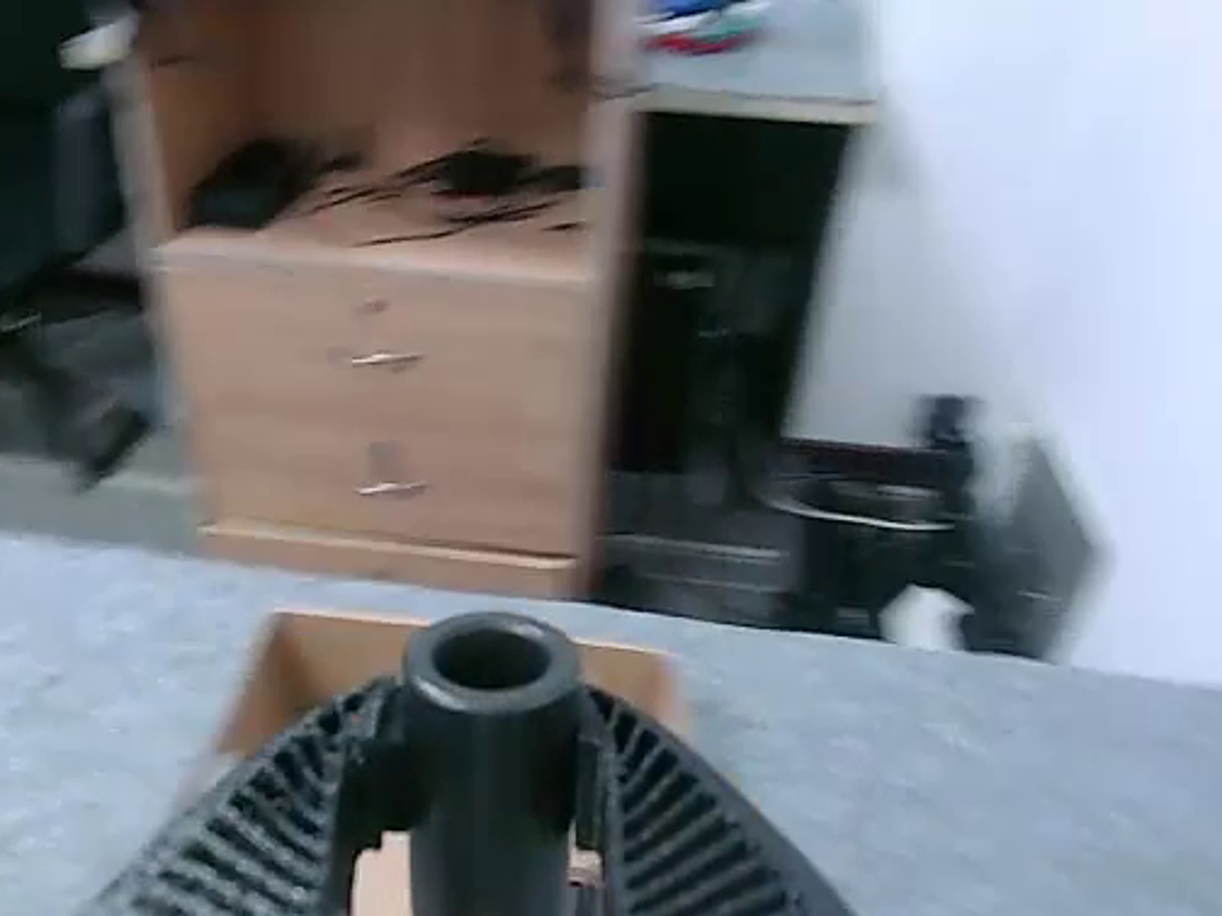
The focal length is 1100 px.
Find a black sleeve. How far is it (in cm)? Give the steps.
Position in the image: (489, 820)
Edge pixels: (415, 796), (577, 777)
Span in pixels = sqrt((577 - 415)^2 + (796 - 777)^2) = 163 px
Actual span ≈ 1.8 cm
Depth = focal length * actual span / span in pixels = 1100 * 1.8 / 163 = 12.1 cm
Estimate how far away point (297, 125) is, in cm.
130.2
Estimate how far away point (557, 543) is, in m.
1.34
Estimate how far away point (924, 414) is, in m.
1.52
